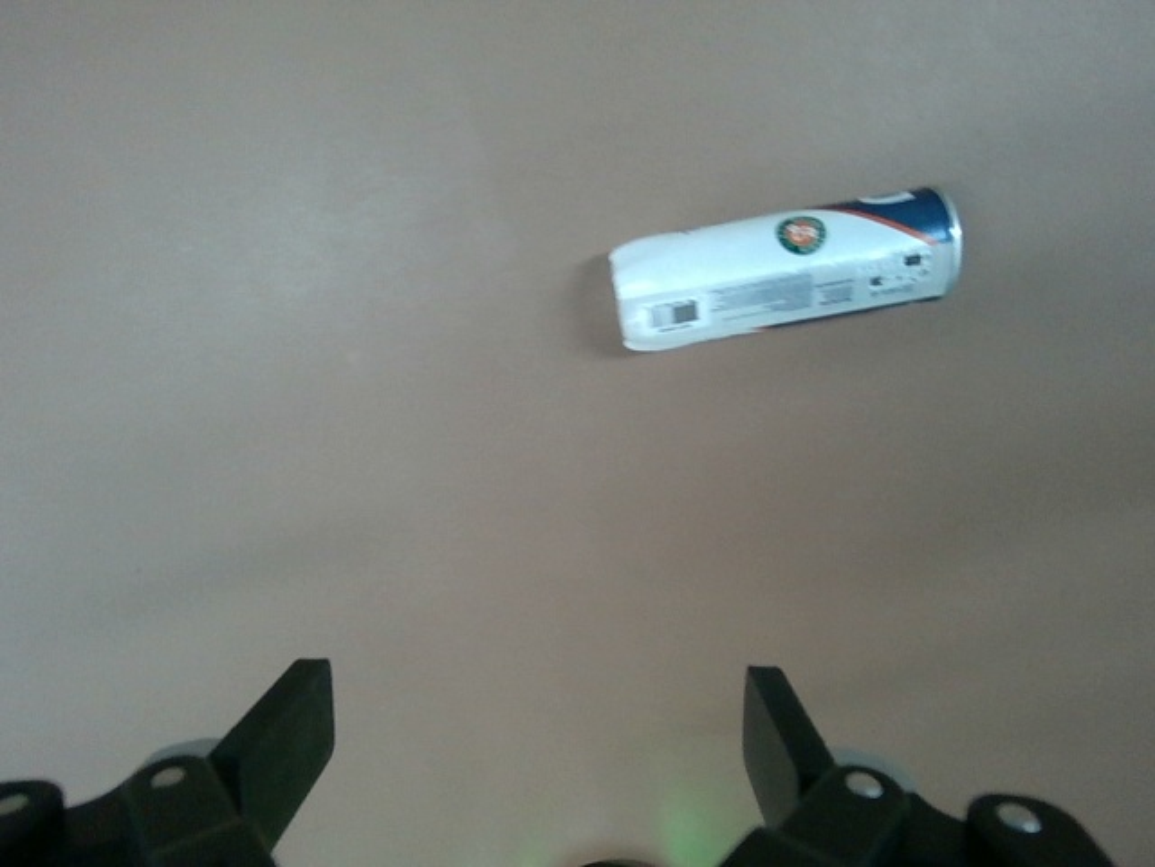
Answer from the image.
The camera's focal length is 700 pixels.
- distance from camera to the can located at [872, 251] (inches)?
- The can located at [872, 251] sits about 16.8 inches away.
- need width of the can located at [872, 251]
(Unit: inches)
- It's about 2.7 inches across.
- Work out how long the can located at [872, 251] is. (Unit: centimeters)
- Roughly 21.3 centimeters.
